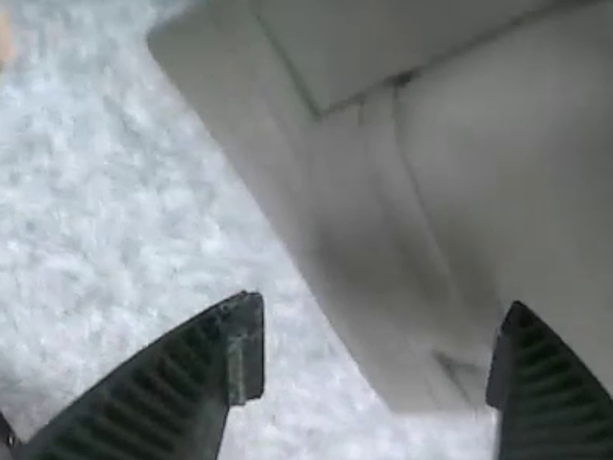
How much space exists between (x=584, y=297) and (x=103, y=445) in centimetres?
11.1

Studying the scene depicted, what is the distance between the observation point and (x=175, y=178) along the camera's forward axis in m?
0.15

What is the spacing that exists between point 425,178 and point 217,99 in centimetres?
4.4

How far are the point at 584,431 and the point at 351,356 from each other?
88 mm

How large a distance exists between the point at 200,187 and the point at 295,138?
26mm

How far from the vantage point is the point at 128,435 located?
9.4cm

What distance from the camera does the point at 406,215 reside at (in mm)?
148

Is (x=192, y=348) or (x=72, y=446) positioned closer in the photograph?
(x=72, y=446)

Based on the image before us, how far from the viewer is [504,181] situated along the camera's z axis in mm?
139

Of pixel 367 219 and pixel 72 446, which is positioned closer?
pixel 72 446

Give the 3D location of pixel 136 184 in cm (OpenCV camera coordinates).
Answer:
(-3.7, -1.0, 15.3)

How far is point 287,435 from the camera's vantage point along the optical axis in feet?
0.69

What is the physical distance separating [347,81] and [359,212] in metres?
0.03

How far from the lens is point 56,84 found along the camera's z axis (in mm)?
137

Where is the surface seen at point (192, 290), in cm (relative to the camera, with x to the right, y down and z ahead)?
(-2.8, 1.5, 17.3)

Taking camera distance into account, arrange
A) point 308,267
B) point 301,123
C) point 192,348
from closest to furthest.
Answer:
point 192,348
point 301,123
point 308,267

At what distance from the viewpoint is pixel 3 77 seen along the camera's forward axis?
13.7 cm

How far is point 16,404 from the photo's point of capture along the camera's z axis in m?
0.21

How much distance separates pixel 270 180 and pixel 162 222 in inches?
1.16

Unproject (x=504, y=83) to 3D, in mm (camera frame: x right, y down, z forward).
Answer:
(35, -26, 125)

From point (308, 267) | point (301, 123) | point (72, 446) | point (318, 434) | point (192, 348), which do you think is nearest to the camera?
point (72, 446)

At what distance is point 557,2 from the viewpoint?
116 millimetres
